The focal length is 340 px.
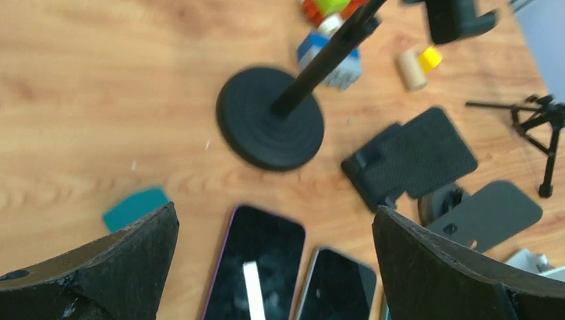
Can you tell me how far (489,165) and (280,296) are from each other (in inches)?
15.06

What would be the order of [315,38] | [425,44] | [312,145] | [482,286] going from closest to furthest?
[482,286] < [312,145] < [315,38] < [425,44]

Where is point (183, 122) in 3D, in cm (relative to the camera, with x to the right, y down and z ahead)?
(-8.8, -3.4, 30.1)

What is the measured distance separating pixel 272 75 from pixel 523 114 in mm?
483

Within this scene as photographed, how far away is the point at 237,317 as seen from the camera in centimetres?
25.6

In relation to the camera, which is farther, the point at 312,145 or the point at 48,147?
the point at 312,145

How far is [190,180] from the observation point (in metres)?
0.285

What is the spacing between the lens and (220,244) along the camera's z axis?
27.8 centimetres

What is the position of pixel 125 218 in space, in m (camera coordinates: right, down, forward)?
(-0.115, 0.043, 0.242)

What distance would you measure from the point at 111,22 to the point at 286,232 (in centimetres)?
24.6

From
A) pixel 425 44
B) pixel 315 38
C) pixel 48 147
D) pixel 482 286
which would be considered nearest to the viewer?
pixel 482 286

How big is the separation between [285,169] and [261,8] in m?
0.197

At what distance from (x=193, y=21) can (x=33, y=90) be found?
6.27 inches

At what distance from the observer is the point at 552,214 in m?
0.515

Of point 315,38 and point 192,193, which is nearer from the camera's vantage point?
point 192,193

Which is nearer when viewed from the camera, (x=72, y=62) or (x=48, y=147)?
(x=48, y=147)

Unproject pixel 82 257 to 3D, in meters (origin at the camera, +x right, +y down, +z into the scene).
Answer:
(-0.053, 0.025, 0.086)

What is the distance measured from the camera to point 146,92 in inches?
11.61

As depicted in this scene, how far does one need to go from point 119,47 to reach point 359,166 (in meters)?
0.250

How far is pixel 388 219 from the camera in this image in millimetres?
129

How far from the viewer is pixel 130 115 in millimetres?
282

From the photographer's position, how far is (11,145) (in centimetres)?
23.6

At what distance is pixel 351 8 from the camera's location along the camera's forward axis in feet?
1.399
